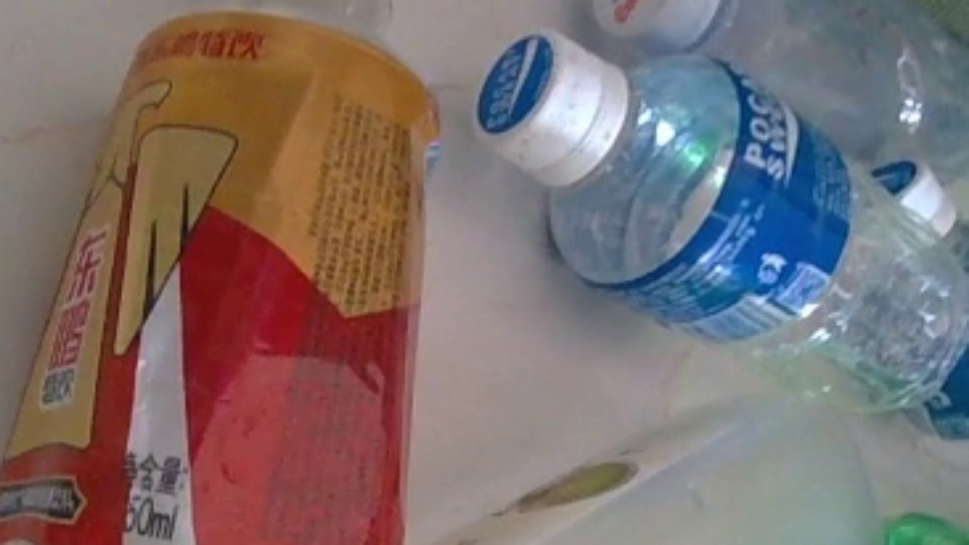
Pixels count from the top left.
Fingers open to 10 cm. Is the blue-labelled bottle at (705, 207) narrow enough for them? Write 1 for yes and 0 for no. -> 1
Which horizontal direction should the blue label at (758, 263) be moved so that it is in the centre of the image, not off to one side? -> left
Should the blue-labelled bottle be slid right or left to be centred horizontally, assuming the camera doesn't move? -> left
